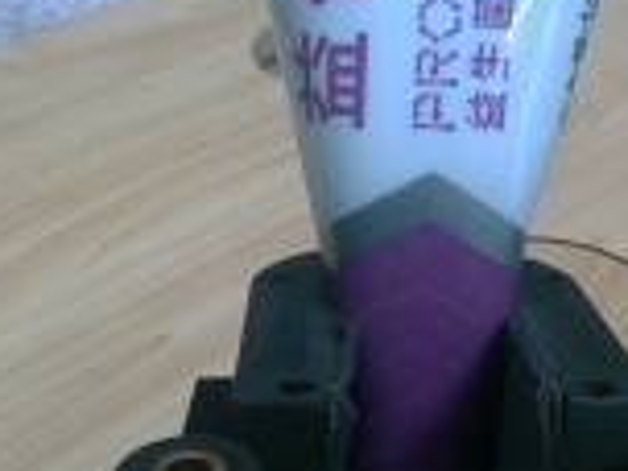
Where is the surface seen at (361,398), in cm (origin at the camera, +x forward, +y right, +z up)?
(9.1, 0.5, -1.7)

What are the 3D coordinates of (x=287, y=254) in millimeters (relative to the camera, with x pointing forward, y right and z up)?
(352, -11, -8)

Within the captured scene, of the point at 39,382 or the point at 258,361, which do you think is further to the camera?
the point at 39,382

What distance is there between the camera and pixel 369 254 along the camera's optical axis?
8.8 centimetres

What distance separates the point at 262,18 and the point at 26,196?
0.153 m

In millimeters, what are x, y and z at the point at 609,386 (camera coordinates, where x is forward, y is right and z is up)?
(78, 26, -13)

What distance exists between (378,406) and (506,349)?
0.047ft

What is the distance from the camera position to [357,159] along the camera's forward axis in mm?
85

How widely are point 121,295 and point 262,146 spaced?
3.77 inches

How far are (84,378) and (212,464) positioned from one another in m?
0.252

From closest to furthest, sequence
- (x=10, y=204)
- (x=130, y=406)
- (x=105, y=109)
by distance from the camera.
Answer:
1. (x=130, y=406)
2. (x=10, y=204)
3. (x=105, y=109)

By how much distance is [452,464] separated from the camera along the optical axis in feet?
0.300

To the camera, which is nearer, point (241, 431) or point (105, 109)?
point (241, 431)

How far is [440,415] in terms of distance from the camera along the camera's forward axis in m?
0.090

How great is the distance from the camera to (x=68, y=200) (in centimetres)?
36.7

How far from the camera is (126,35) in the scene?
0.440m

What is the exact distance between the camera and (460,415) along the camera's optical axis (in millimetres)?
91

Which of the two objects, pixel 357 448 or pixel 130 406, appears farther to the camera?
pixel 130 406

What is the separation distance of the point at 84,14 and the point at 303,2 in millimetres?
393

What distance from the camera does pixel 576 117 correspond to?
1.342 feet

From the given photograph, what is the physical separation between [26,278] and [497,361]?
0.280 meters

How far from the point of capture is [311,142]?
0.286ft

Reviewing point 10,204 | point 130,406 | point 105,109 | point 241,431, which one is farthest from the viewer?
point 105,109
